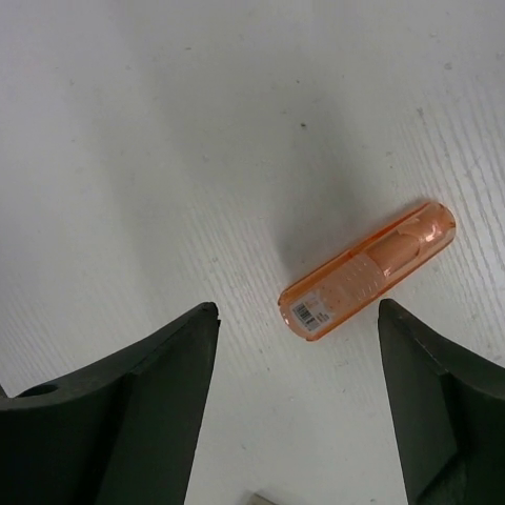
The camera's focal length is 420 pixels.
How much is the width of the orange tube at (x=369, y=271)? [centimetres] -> 2
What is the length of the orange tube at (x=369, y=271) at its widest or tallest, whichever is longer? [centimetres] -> 9
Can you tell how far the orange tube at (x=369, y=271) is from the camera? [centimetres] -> 18
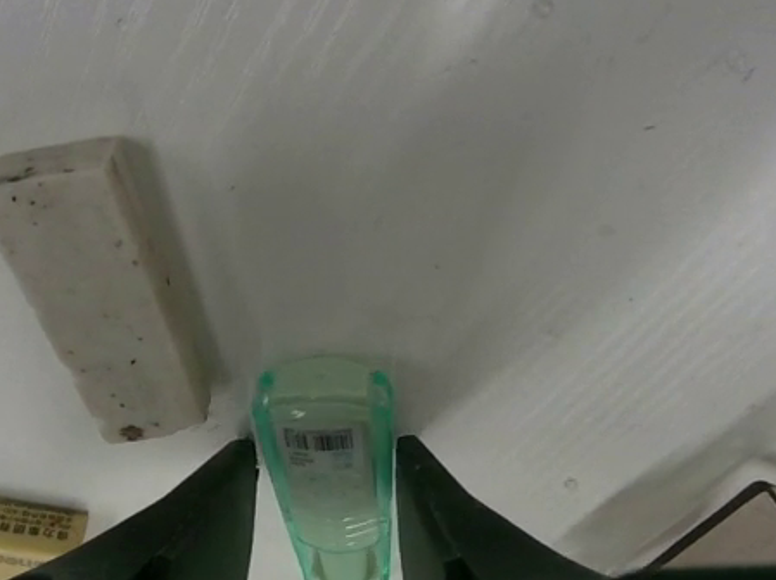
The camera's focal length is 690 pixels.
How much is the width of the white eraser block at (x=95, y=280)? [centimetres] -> 2
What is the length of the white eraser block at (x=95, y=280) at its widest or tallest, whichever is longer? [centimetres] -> 5
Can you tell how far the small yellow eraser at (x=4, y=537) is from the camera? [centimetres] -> 15
